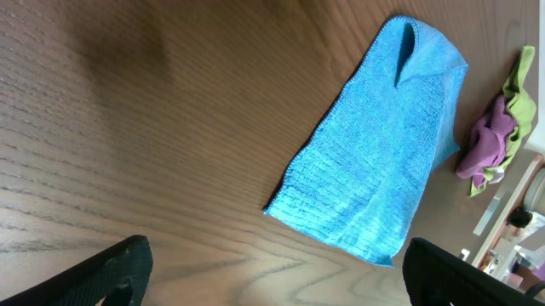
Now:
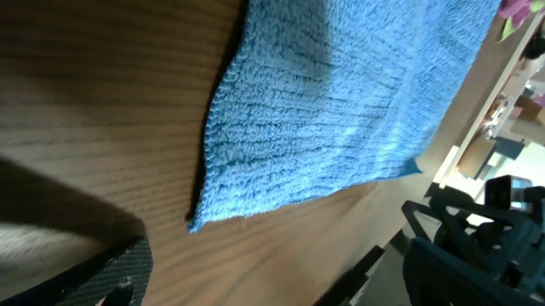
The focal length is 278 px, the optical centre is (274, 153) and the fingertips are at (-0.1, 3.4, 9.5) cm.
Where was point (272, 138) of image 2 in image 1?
[307, 185]
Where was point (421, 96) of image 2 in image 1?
[393, 204]
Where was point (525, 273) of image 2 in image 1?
out of view
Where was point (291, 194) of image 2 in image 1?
[306, 226]
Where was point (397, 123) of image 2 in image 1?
[376, 218]
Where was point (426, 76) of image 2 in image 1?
[395, 192]
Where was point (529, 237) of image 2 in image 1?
out of view
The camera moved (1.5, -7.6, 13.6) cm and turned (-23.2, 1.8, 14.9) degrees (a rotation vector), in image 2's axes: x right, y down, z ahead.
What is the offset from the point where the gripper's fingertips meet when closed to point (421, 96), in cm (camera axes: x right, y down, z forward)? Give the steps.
In image 1: (393, 204)
Lens distortion: small
With the camera's turn undone = (393, 204) rotated by (23.2, -1.8, -14.9) degrees = (381, 59)
Disparity in x = 381 − 421 = -40 px
Pixels from centre = 381 − 274 = 107 px
Depth = (focal length × move right − pixels from centre × move ahead) ÷ disparity = (278 × 1.5 − 107 × 13.6) ÷ (-40) = (417 − 1455.2) ÷ (-40) = -1038.2 ÷ (-40) = 26.0 cm
Right of the camera ≈ 13.9 cm
Down from the camera ≈ -5.4 cm
From the fingertips = (right, down, depth) − fingertips = (13.9, -5.4, 26.0) − (-0.1, 3.4, 9.5) = (14.0, -8.8, 16.5) cm
Would closing now pinch that exact spot? no
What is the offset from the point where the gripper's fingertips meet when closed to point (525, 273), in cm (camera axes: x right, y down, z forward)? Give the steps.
In image 1: out of view, so can't triangulate
Depth ≈ 23.5 cm
Right of the camera ≈ 21.5 cm
Down from the camera ≈ 10.3 cm
From the fingertips = (right, down, depth) − fingertips = (21.5, 10.3, 23.5) − (-0.1, 3.4, 9.5) = (21.6, 6.9, 14.0) cm
Would closing now pinch that exact spot? no
